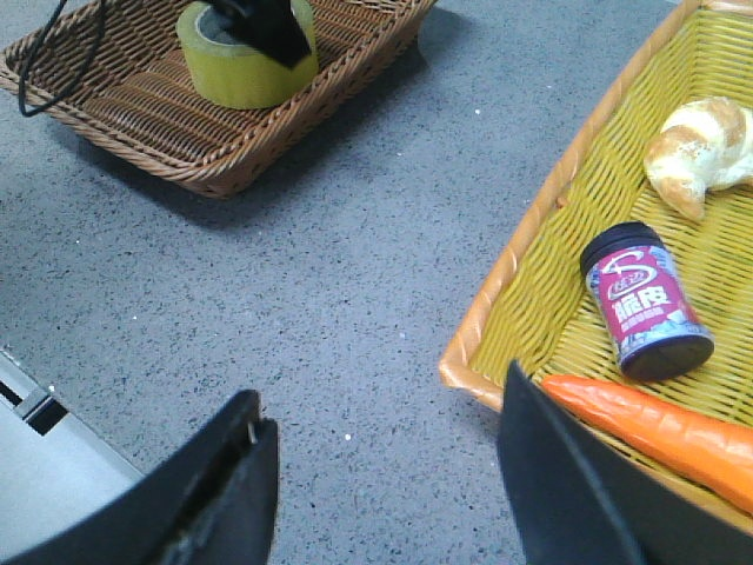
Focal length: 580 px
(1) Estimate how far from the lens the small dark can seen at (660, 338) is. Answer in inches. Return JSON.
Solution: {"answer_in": 11.4}
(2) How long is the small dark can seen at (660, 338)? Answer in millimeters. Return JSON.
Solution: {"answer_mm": 87}
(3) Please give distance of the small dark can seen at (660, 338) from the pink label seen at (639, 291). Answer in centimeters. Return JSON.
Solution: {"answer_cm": 3.0}
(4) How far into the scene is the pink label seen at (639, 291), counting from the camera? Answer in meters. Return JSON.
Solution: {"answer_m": 0.309}
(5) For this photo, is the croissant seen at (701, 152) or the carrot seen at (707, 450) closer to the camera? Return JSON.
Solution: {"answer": "carrot"}
